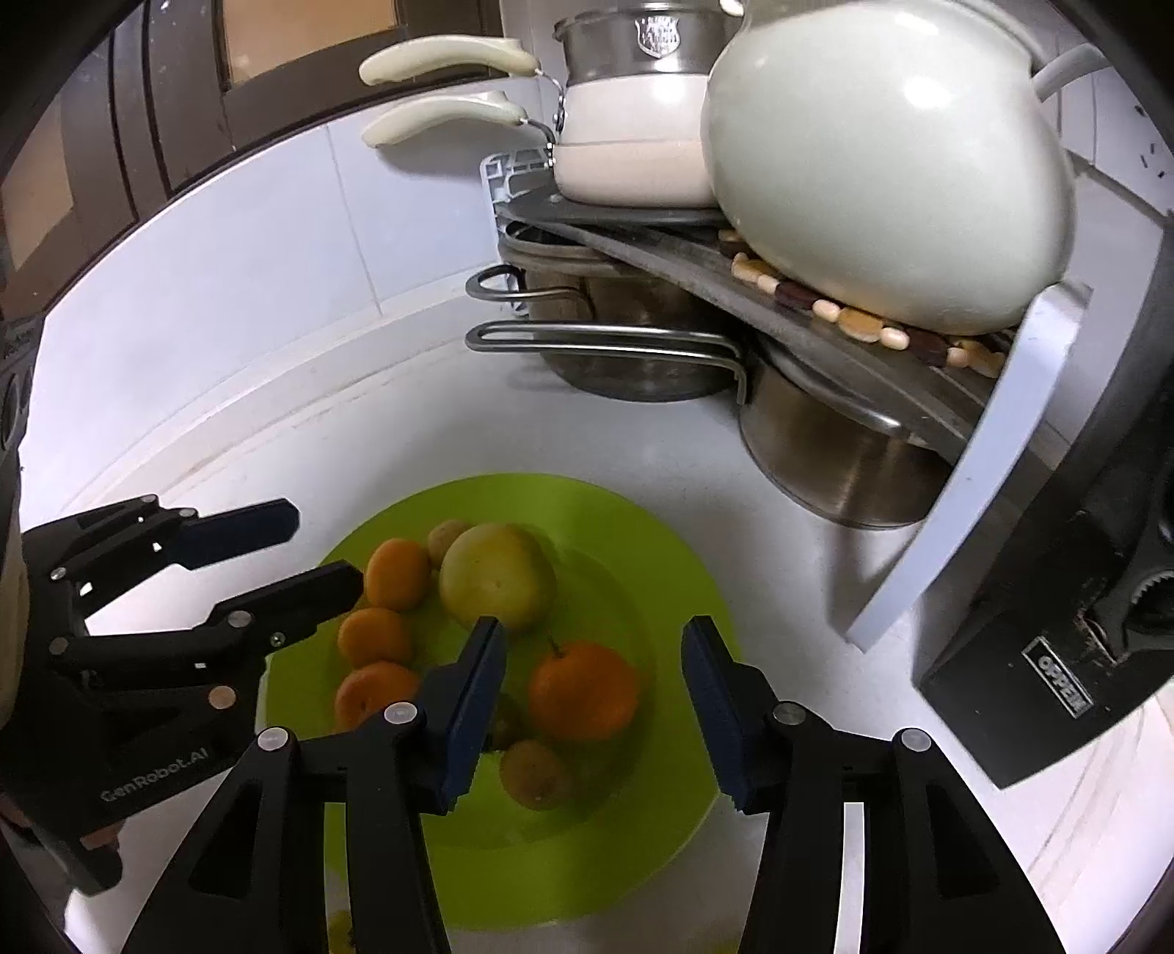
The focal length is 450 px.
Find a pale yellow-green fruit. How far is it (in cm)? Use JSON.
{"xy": [495, 571], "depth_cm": 17.1}
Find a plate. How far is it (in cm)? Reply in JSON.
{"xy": [507, 866], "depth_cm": 12.3}
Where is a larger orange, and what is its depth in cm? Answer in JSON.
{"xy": [585, 690], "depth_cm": 14.6}
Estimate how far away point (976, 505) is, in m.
0.090
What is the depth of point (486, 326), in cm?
25.6
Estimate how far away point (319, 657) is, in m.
0.183
